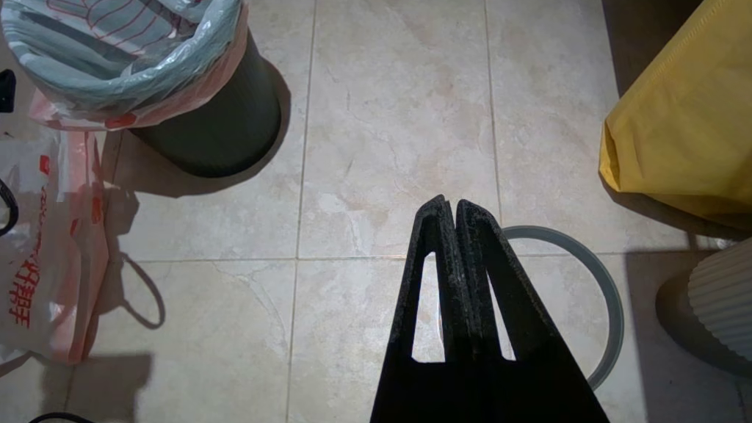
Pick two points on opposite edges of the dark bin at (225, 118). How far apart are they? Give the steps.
Real size ≈ 18.5 cm
Opposite edges: (173, 162), (271, 81)
Size in pixels = √((271 − 173)² + (162 − 81)²) = 127 px
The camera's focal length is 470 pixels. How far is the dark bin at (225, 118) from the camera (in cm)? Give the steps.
Distance = focal length × real size ÷ size in pixels = 470 × 18.5 ÷ 127 = 68.5 cm
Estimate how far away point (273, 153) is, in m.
0.751
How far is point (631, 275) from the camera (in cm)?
68.7
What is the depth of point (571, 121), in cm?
76.1
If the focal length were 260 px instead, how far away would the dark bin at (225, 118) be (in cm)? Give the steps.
Distance = focal length × real size ÷ size in pixels = 260 × 18.5 ÷ 127 = 37.9 cm
